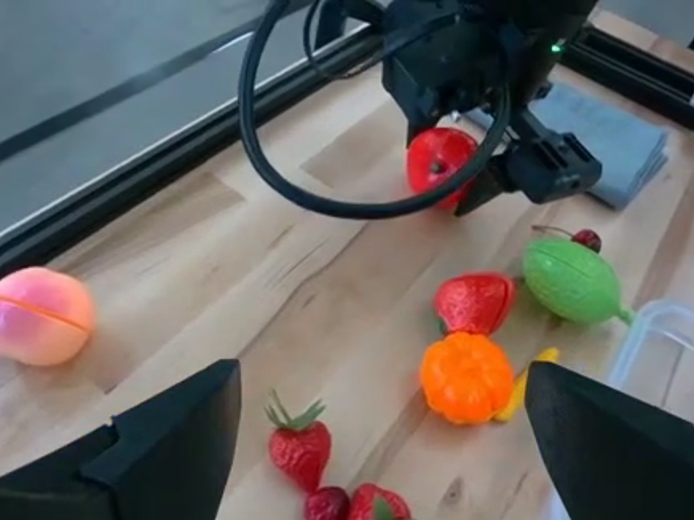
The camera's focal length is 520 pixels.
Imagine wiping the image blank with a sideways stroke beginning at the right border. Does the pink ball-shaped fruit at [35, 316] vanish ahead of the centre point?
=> no
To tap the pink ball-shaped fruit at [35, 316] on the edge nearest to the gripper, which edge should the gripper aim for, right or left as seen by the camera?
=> right
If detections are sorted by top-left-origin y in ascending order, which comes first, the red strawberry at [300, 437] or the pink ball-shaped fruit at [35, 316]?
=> the pink ball-shaped fruit
